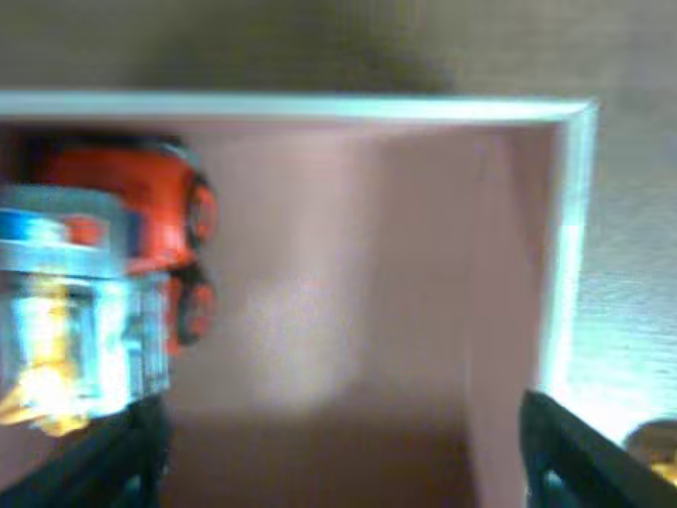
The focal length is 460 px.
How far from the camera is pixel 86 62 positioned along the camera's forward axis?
0.693ft

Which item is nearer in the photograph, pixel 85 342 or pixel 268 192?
pixel 85 342

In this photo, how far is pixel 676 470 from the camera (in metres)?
0.219

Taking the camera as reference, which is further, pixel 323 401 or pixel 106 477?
pixel 323 401

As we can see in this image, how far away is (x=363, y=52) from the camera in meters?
0.206

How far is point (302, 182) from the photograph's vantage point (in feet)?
0.698

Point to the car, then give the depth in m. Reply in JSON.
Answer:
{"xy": [155, 205], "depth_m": 0.176}

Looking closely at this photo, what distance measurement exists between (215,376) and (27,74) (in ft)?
0.560

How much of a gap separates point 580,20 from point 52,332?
0.805 ft

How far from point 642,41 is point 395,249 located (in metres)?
0.141

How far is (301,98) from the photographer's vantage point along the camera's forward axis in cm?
20.9

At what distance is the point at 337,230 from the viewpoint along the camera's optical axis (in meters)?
0.215

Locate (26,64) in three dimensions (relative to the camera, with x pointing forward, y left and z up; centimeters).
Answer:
(21.3, 14.8, 9.0)

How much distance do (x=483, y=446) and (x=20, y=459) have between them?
20.8cm

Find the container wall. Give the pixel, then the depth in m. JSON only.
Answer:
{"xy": [569, 254], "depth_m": 0.214}

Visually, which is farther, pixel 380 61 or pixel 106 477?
pixel 380 61

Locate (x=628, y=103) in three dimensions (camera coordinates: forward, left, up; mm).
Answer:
(204, -129, 67)

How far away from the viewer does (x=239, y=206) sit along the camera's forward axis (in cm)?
21.6

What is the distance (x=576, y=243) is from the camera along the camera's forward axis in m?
0.213
